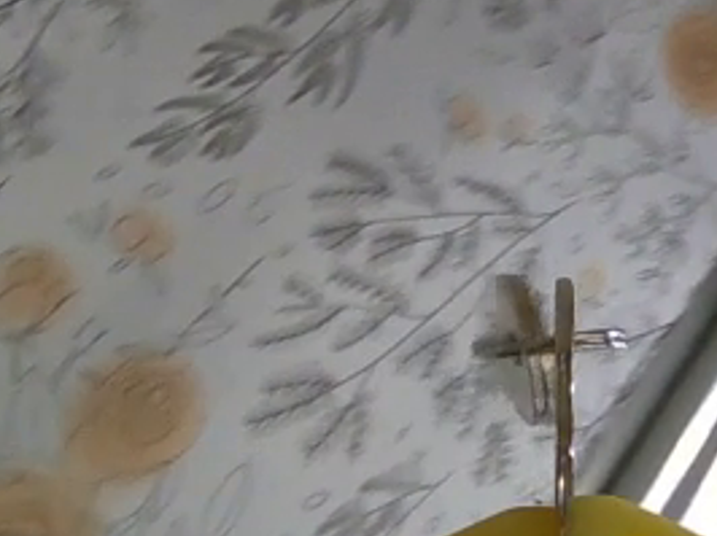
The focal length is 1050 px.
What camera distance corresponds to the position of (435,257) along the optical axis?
300 mm

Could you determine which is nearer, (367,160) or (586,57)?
(367,160)

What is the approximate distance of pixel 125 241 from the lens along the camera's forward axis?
0.851ft

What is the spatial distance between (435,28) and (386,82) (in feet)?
0.079

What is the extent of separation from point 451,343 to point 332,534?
0.197ft

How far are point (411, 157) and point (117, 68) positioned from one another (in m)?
0.082

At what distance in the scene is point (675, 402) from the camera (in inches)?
13.51

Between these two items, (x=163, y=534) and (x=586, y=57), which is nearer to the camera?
(x=163, y=534)

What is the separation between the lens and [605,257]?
0.330 metres

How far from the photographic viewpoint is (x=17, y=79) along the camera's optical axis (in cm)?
24.9

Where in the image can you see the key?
(564,418)

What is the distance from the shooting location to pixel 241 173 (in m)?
0.273

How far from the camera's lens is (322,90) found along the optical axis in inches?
11.19

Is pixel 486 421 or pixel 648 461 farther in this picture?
pixel 648 461

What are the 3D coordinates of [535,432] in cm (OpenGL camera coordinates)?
(5.3, -4.9, -31.4)

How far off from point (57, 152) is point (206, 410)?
0.070m

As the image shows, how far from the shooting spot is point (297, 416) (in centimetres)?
27.9

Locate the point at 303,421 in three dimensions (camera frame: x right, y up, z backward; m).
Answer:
(-0.013, -0.039, -0.279)
